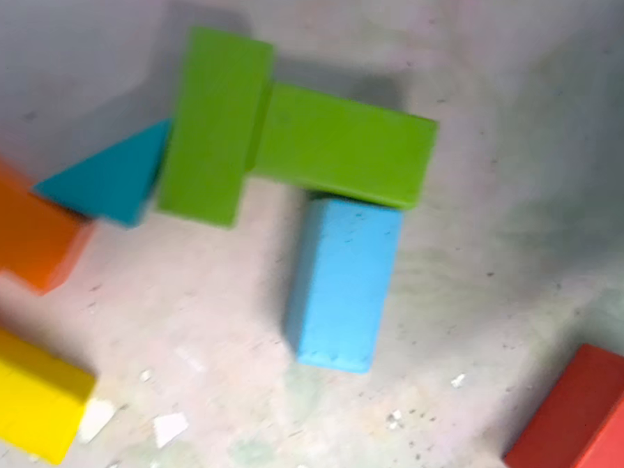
Tell me the distance from the viewpoint to pixel (355, 362).
a. 0.109 m
b. 0.182 m
=> b
Estimate the camera's range to pixel (365, 26).
a. 0.097 m
b. 0.198 m
c. 0.047 m
d. 0.023 m
=> b
What's the distance to pixel (149, 240) from the camera position?
a. 0.186 m
b. 0.400 m
=> a
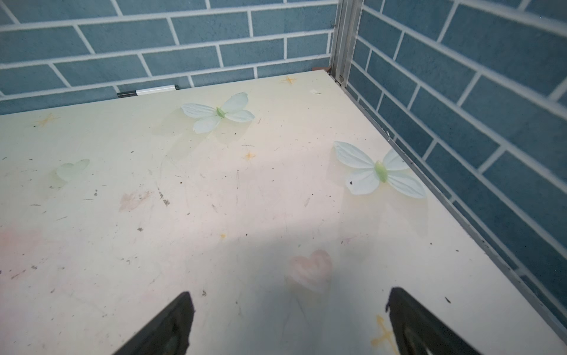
Tell me the distance from the viewpoint to pixel (233, 168).
a. 0.153 m
b. 0.380 m
c. 0.241 m
=> c
Estimate the camera's range to pixel (352, 180).
a. 1.828 m
b. 0.463 m
c. 0.233 m
d. 0.920 m
=> c
What's the distance to pixel (408, 213) from the camera position?
a. 0.208 m
b. 0.106 m
=> a
